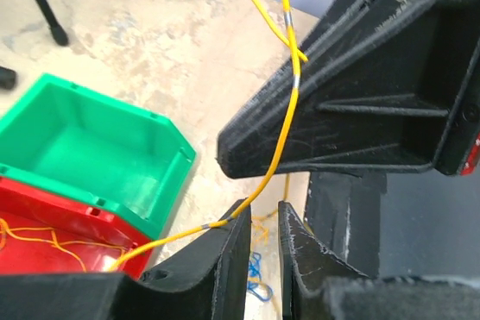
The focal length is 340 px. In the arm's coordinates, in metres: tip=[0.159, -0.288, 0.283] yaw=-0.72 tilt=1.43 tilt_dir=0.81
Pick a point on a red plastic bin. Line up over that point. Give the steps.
Red plastic bin: at (28, 206)
Spot straight below the gripper: (263, 208)
Gap right in the image ≈ -0.179 m
Gap up in the image ≈ 0.069 m
Image right, in the arm's axes = (cos(yaw), sin(yaw)) = (cos(-0.72), sin(-0.72)) = (0.752, -0.659)
Image up, in the arm's axes = (-sin(yaw), cos(yaw)) = (0.659, 0.752)
Move = gap right * image right + gap up * image up = -0.179 * (0.752, -0.659) + 0.069 * (0.659, 0.752) = (-0.089, 0.170) m
Target = tip + move = (0.159, -0.288) + (-0.089, 0.170) = (0.070, -0.118) m
Length of the move = sqrt((-0.089)^2 + 0.170^2) = 0.192 m
Lined up before moving (within 0.02 m)? 0.192 >= 0.02, so no
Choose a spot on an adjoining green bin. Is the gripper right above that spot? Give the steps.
Adjoining green bin: at (89, 147)
Spot straight below the gripper: (263, 208)
Gap right in the image ≈ -0.161 m
Gap up in the image ≈ 0.169 m
Image right, in the arm's axes = (cos(yaw), sin(yaw)) = (cos(-0.72), sin(-0.72)) = (0.752, -0.659)
Image up, in the arm's axes = (-sin(yaw), cos(yaw)) = (0.659, 0.752)
Move = gap right * image right + gap up * image up = -0.161 * (0.752, -0.659) + 0.169 * (0.659, 0.752) = (-0.010, 0.233) m
Target = tip + move = (0.159, -0.288) + (-0.010, 0.233) = (0.149, -0.055) m
Length of the move = sqrt((-0.010)^2 + 0.233^2) = 0.233 m
Lined up (within 0.02 m)? 0.233 >= 0.02, so no
